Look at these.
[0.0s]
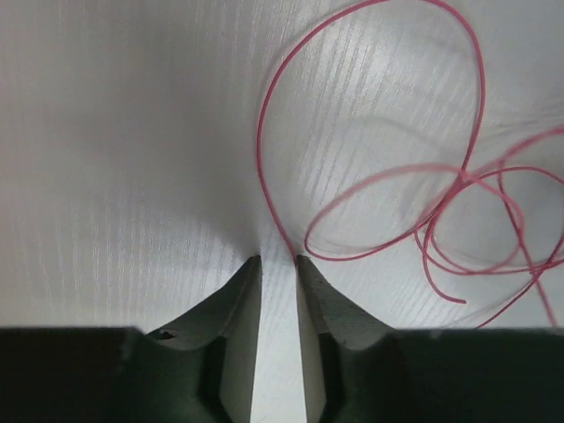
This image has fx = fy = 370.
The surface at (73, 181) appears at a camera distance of 0.124 meters.
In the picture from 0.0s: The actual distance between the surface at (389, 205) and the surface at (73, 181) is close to 0.115 meters.
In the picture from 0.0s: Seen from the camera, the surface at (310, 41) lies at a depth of 0.110 meters.
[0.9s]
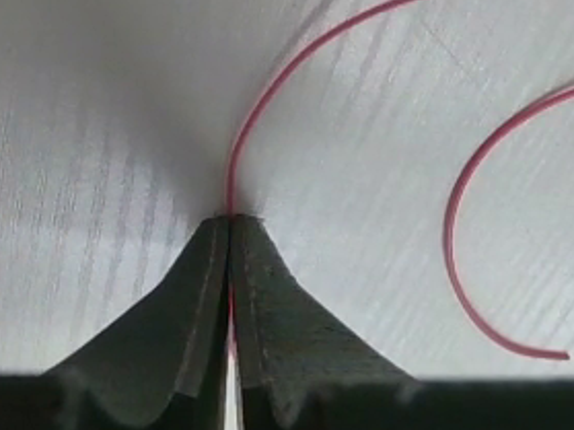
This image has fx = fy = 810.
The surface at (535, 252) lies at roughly 0.162 meters from the camera.
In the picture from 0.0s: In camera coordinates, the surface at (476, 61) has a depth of 0.118 meters.
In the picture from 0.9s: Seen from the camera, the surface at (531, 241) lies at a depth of 0.160 meters.
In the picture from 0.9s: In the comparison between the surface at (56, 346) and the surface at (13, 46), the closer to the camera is the surface at (13, 46).
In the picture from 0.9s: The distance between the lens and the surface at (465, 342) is 0.177 meters.
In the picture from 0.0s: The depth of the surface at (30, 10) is 0.099 meters.
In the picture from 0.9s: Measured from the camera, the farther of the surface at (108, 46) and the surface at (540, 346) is the surface at (540, 346).
